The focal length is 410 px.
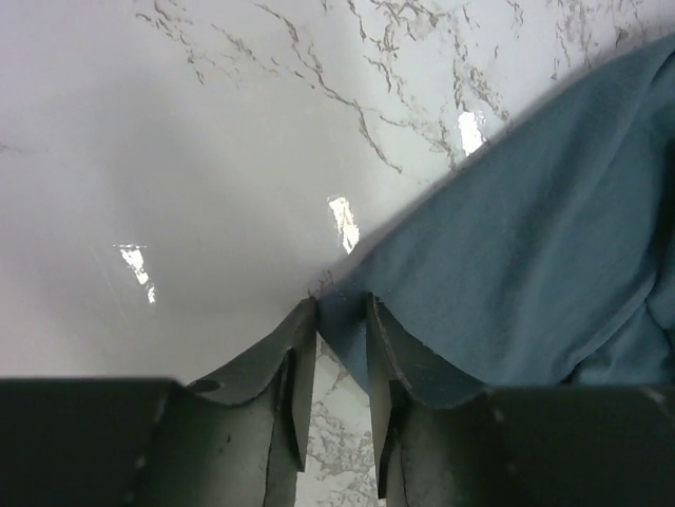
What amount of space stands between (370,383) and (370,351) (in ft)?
0.035

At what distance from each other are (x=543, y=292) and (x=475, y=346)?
0.125ft

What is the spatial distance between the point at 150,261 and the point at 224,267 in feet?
0.075

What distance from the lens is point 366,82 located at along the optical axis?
0.459 ft

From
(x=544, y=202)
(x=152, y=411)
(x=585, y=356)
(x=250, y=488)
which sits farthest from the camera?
(x=585, y=356)

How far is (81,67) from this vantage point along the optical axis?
11.3 centimetres

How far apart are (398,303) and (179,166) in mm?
91

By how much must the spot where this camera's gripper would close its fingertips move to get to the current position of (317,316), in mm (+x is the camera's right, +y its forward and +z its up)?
(-8, 3, -4)

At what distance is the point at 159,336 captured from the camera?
13.7 centimetres

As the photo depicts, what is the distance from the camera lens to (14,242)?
117 mm

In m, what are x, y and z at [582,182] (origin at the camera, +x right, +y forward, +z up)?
(0.096, 0.165, 0.029)

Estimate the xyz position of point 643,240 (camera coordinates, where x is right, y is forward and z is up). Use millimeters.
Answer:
(139, 189, 7)

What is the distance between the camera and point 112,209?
124 mm

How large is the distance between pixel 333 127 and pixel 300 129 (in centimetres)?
1.2

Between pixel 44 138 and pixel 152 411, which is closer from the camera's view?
pixel 152 411

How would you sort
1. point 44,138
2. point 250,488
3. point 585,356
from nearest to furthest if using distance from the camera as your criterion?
point 250,488, point 44,138, point 585,356

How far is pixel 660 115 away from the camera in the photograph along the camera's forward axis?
6.87 inches

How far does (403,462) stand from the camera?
0.199ft

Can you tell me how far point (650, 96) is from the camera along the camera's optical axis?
168 mm

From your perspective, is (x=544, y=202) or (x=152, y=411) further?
(x=544, y=202)

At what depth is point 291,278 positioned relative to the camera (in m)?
0.148

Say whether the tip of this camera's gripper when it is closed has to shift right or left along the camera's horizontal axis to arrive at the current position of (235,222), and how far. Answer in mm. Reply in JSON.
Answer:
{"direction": "left", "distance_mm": 34}

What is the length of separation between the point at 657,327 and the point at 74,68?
26.4 centimetres

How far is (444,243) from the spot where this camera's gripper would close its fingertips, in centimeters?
4.8

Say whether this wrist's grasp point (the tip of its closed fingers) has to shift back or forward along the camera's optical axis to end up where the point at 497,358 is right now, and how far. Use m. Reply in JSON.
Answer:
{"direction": "forward", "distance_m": 0.028}

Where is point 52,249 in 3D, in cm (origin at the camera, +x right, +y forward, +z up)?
(-8.6, 12.1, 0.2)

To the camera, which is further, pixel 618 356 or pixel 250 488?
pixel 618 356
